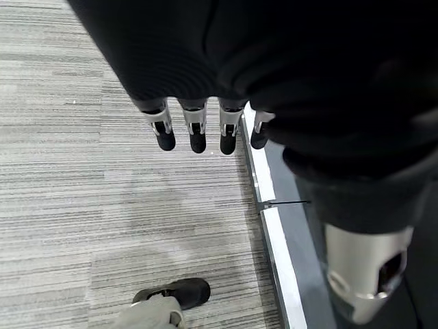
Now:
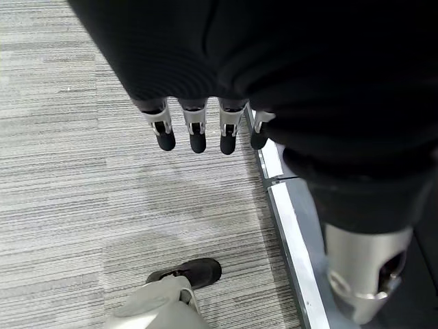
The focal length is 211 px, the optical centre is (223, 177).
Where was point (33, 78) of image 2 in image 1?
[41, 89]
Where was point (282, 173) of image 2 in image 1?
[274, 198]
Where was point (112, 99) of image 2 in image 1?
[116, 115]
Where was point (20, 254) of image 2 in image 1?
[7, 263]
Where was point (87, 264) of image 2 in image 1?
[74, 278]
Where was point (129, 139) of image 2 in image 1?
[129, 154]
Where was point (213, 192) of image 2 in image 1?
[207, 212]
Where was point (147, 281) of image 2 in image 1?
[135, 299]
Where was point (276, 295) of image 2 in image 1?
[263, 319]
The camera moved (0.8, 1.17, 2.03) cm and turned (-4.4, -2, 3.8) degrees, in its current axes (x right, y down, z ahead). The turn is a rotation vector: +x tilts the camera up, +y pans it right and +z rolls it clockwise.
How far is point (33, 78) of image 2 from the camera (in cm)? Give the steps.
Same point in image 1: (41, 89)
Lens distortion: small
Corrected for the turn = (41, 89) rotated by (4.4, 2, -3.8) degrees = (42, 85)
Shift in x = 42 - 33 = 9 px, too small to triangulate
Depth ≈ 64.1 cm
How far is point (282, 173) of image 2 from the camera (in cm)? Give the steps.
Same point in image 1: (274, 198)
Lens distortion: small
Corrected for the turn = (274, 198) rotated by (4.4, 2, -3.8) degrees = (282, 178)
Shift in y = 178 - 173 = 5 px, too small to triangulate
Depth ≈ 49.8 cm
